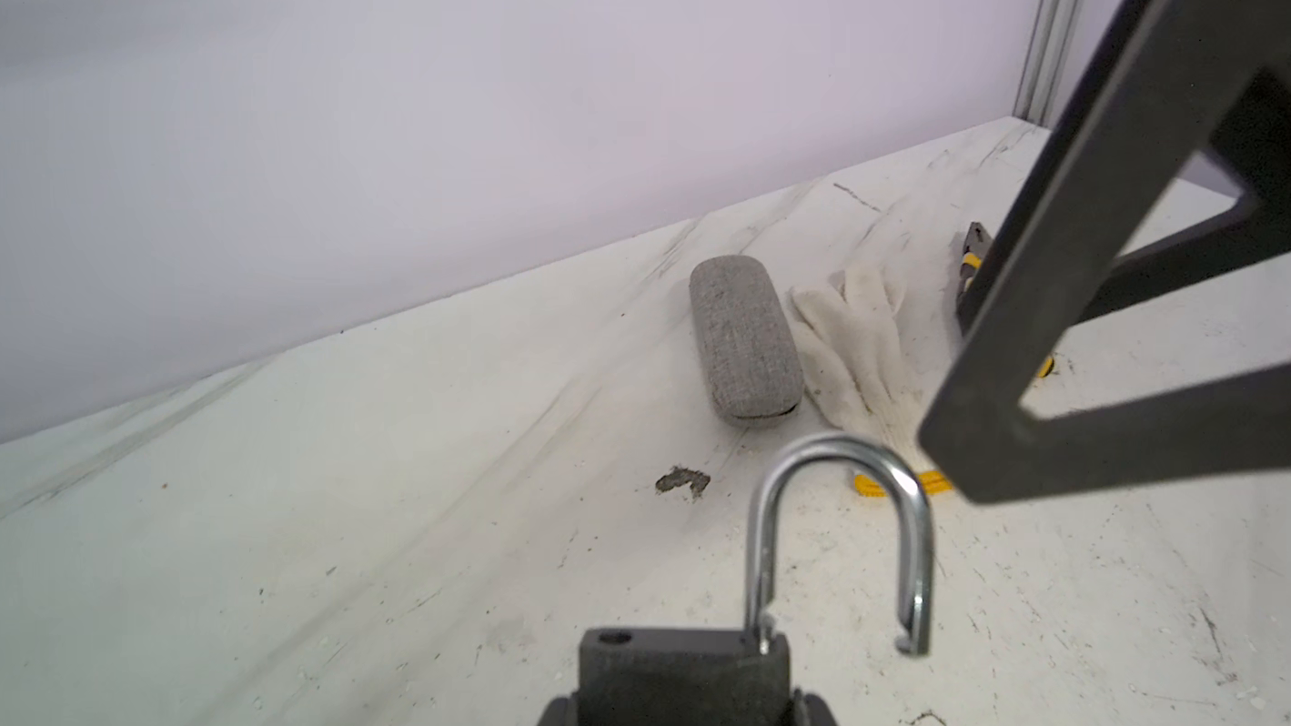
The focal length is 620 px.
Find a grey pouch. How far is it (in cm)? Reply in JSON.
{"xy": [737, 317], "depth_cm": 41.0}
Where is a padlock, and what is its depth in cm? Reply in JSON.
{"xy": [682, 696], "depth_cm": 8.7}
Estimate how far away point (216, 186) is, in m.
0.436
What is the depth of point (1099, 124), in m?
0.069
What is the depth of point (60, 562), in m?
0.348
